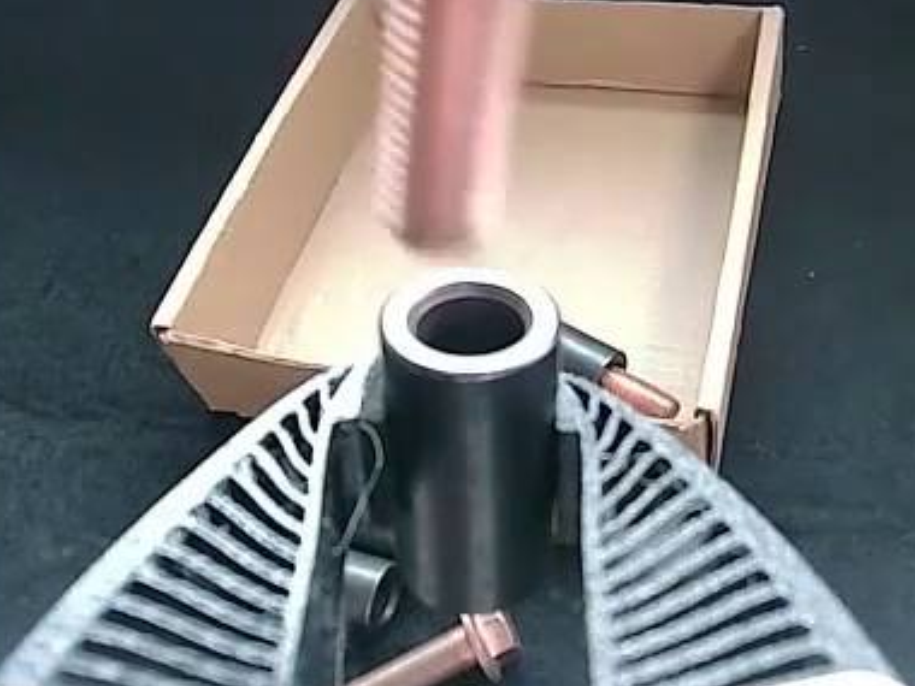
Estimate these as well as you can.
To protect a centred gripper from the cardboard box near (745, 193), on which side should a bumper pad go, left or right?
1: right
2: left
1
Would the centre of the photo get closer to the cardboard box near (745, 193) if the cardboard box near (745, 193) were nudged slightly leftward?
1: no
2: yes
2
